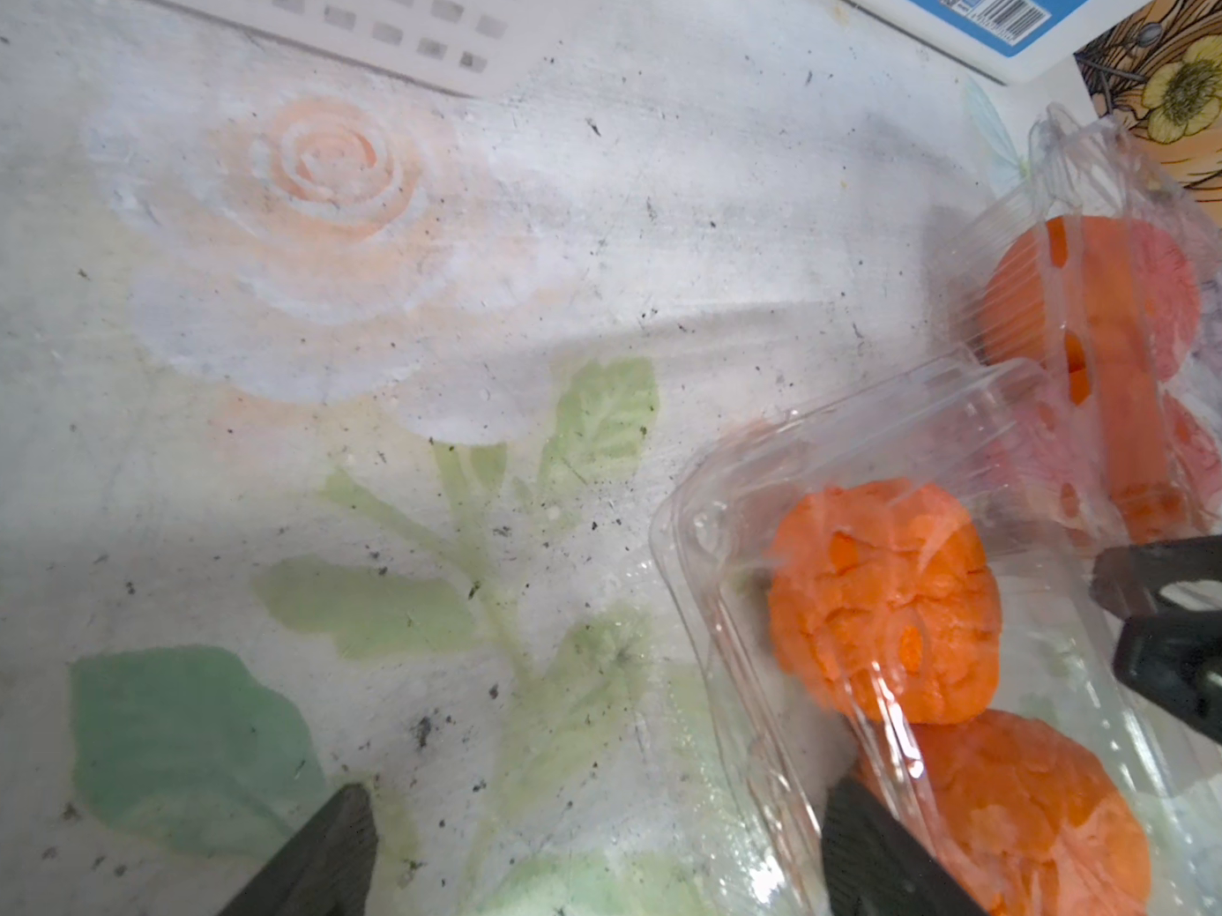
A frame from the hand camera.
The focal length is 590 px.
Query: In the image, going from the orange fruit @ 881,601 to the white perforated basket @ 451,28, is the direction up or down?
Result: up
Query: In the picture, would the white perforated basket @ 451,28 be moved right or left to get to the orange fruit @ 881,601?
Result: right
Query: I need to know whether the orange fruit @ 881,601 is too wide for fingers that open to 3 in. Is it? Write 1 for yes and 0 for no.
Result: 0
